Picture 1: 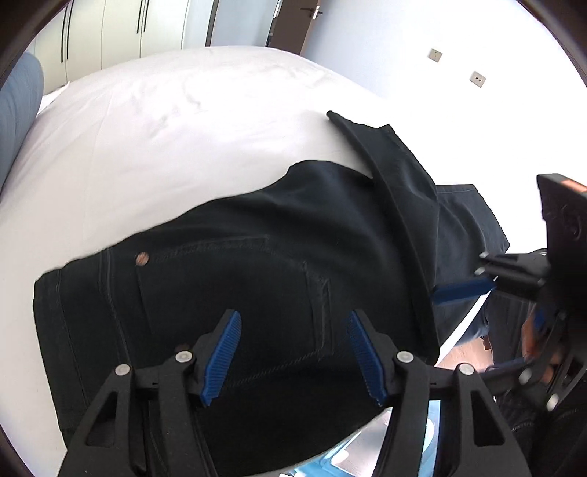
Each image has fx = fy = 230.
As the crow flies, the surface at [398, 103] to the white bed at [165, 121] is 1548 millimeters.
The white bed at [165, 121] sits 334 millimeters from the camera.
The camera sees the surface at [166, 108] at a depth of 362 millimeters.
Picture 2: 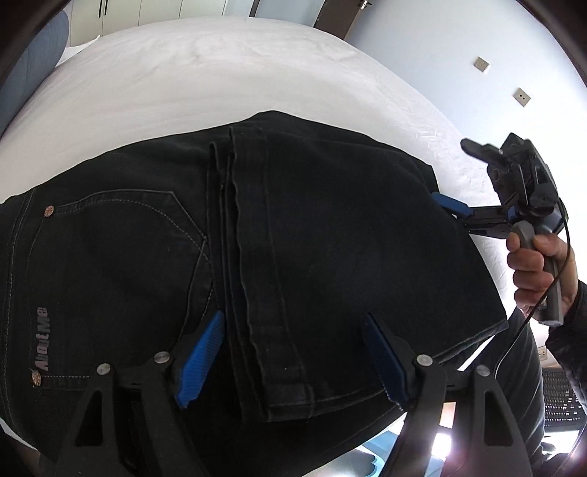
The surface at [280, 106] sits 242 millimeters from the camera.
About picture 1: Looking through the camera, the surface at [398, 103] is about 1208 millimeters away.
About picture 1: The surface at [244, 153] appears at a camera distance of 319 millimeters.
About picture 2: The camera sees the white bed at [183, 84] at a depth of 228 millimeters.
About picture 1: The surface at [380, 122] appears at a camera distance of 527 millimeters.
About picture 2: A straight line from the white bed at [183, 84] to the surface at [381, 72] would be 607 millimeters long.
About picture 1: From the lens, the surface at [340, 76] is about 764 millimeters away.
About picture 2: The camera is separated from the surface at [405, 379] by 69 millimeters.
